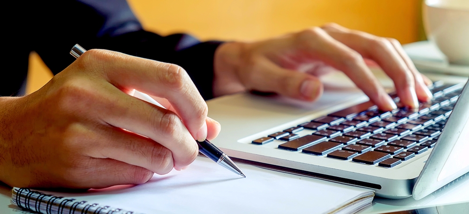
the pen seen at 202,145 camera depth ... 48 cm
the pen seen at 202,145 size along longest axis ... 14 cm
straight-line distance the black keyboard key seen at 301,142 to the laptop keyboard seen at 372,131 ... 7 cm
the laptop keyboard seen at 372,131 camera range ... 55 cm
